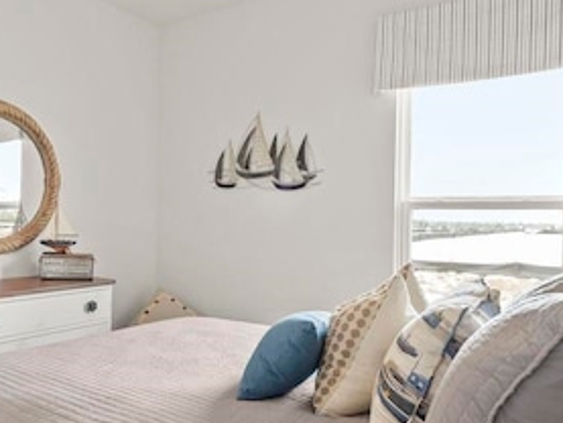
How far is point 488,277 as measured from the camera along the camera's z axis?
306 cm

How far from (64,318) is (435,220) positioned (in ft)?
6.81

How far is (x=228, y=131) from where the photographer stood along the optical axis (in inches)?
149

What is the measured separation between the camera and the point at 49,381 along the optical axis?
1457 mm

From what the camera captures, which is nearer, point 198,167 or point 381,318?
point 381,318

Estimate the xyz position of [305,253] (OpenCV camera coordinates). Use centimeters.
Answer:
(12, 26, 348)

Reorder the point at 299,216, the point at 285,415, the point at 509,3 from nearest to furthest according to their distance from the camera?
the point at 285,415, the point at 509,3, the point at 299,216

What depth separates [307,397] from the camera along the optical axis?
150 cm

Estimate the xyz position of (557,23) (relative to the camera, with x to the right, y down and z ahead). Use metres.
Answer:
(1.24, -0.87, 2.84)

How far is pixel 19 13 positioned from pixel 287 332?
8.55 feet

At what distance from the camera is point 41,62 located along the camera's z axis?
3.20 metres

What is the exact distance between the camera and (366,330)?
4.63 ft

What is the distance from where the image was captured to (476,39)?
302cm

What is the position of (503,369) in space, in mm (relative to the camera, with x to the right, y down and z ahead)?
(296, 217, 824)

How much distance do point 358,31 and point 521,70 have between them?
2.93 feet

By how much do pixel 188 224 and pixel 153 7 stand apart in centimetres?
151

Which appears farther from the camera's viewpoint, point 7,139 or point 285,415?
point 7,139

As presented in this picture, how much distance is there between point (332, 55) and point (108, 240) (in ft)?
6.09

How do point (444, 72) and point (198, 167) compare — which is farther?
point (198, 167)

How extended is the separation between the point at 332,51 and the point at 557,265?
166 cm

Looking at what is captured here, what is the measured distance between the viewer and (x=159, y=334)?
210 centimetres

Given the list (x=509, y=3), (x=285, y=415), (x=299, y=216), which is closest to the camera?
(x=285, y=415)

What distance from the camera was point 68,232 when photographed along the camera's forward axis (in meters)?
3.22
